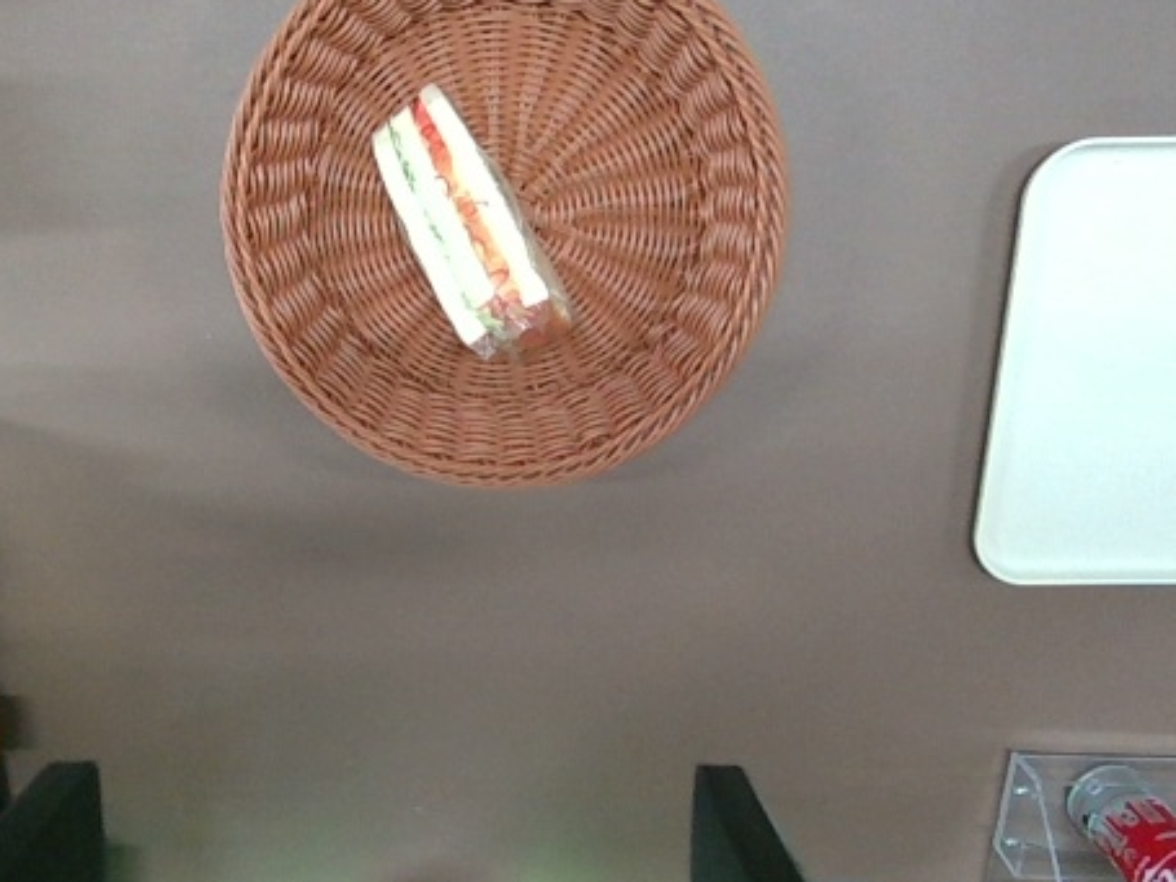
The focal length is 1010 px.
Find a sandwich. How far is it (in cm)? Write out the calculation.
Position in the image: (466, 228)
Opposite edges: (412, 251), (510, 197)
Size in pixels = √((510 - 412)² + (251 - 197)²) = 112 px
Actual size ≈ 5.4 cm
Depth = focal length × actual size / size in pixels = 1010 × 5.4 / 112 = 48.7 cm
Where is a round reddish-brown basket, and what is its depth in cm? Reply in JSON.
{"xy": [681, 340], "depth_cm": 56.1}
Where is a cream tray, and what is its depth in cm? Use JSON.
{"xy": [1174, 368], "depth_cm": 58.1}
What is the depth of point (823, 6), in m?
0.531
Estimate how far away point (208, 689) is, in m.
0.683
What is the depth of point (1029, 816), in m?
0.679
